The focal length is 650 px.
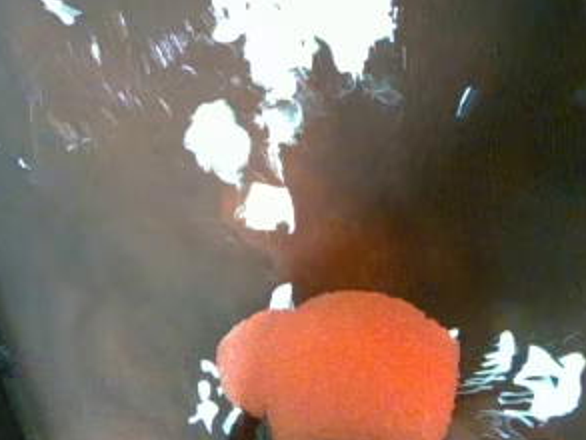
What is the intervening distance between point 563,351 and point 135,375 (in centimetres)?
7.1

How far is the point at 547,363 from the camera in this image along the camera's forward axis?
97 mm

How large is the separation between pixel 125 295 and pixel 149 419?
25 mm

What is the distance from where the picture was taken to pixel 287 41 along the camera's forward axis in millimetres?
88

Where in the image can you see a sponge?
(343, 379)

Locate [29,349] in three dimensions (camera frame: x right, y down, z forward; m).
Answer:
(-0.048, 0.023, 0.120)

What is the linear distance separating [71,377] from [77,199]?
36 mm

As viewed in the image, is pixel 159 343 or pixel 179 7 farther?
pixel 159 343

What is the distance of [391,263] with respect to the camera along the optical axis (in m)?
0.096

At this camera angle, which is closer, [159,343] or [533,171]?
[533,171]

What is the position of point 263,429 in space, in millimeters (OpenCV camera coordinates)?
(-3, 24, 77)

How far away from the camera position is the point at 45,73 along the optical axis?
9.8 cm

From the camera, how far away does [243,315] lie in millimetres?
106

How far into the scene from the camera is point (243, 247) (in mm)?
101

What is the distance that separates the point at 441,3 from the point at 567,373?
0.057 meters

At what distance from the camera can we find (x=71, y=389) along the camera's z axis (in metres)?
0.121

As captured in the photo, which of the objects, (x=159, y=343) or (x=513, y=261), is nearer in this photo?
(x=513, y=261)

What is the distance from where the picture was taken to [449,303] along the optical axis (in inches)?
3.80
